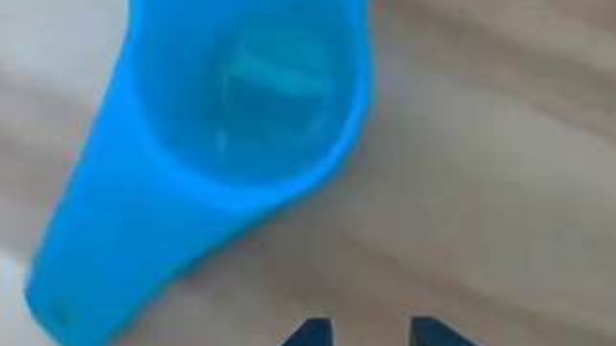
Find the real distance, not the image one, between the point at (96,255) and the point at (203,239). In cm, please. In the real scene, the point at (96,255) and the point at (203,239) are separated by 3.3 centimetres, point to point.
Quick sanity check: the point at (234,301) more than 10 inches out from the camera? No
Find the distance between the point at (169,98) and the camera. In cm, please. Measured from the camera, the point at (169,98) is 16.0 centimetres away.
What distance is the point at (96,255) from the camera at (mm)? The point at (96,255) sits 166 millimetres from the camera.
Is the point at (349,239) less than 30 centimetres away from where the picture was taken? Yes
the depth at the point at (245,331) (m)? The point at (245,331) sits 0.181 metres from the camera.
